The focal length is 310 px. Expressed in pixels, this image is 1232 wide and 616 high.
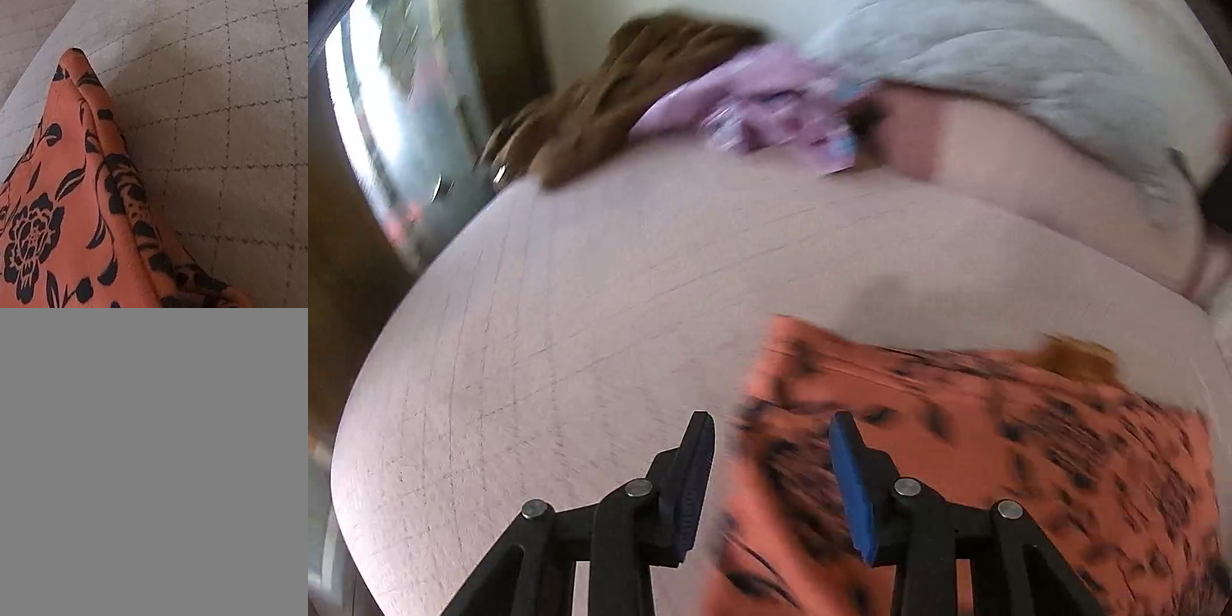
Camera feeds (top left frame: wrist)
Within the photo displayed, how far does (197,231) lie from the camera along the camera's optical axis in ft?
0.461

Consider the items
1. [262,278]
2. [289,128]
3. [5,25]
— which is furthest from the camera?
[5,25]

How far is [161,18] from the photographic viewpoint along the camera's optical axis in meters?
0.236

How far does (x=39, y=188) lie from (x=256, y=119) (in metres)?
0.145

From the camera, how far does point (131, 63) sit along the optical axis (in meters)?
0.238

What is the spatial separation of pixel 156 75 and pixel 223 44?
52 mm

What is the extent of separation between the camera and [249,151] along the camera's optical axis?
5.55 inches

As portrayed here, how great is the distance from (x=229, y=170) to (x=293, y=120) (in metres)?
0.039

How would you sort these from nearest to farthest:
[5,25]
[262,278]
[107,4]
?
[262,278] → [107,4] → [5,25]

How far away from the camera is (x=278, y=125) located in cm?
13.6

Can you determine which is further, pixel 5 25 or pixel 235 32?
pixel 5 25

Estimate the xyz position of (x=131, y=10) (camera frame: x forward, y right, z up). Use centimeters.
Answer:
(27.6, -1.5, 13.8)

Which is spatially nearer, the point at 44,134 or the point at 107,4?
the point at 44,134

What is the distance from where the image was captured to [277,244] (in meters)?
0.113

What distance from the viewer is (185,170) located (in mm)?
161

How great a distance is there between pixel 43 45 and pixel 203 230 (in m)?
0.402

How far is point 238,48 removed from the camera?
0.559 feet

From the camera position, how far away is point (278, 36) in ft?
0.508

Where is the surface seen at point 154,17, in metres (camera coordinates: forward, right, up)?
(0.244, 0.004, 0.115)

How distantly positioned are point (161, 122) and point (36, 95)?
0.744ft

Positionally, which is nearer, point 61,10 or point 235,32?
point 235,32

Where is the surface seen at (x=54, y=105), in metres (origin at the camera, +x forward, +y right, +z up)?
(0.213, -0.068, 0.036)

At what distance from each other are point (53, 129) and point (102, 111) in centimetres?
6.6
